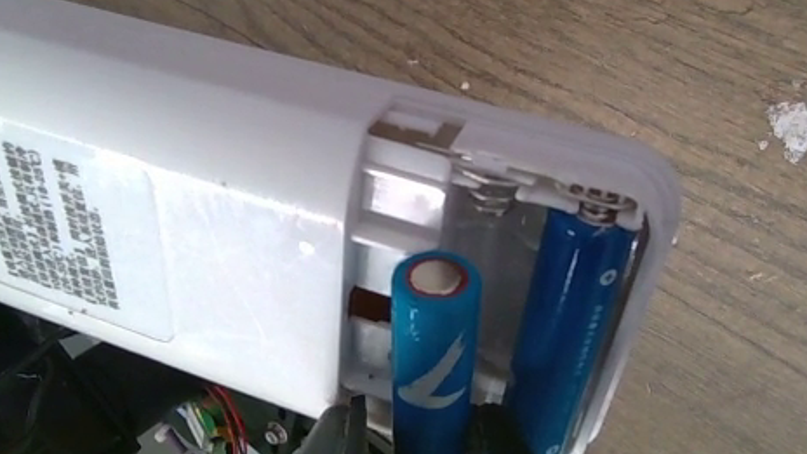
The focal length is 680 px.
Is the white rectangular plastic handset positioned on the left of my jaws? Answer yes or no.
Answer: Yes
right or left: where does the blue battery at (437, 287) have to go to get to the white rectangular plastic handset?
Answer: left
